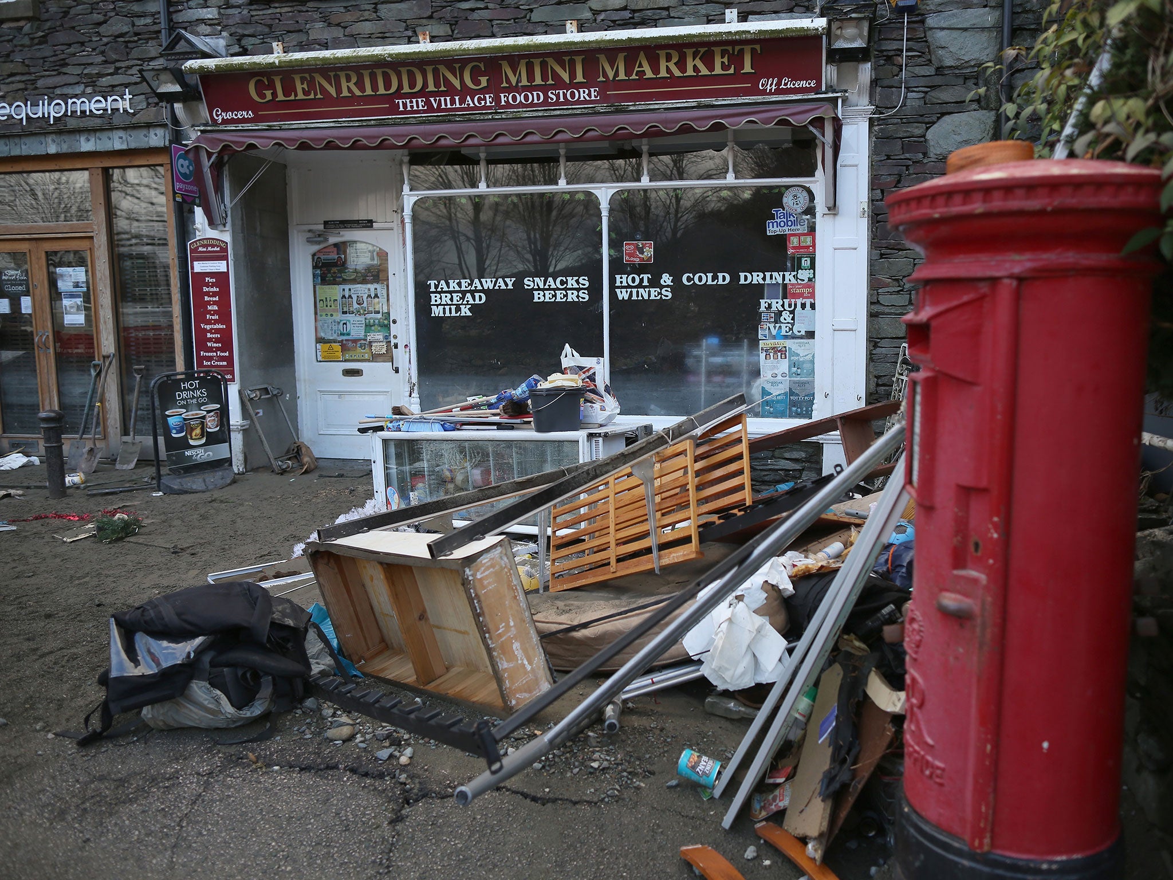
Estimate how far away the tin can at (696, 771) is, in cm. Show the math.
Edges: (678, 760), (717, 776)
Real size ≈ 14.5 cm
Size in the image = √((717 - 678)² + (776 - 760)²) = 42 px
Focal length ≈ 860 px
Distance = focal length × real size / size in the image = 860 × 14.5 / 42 = 296.9 cm
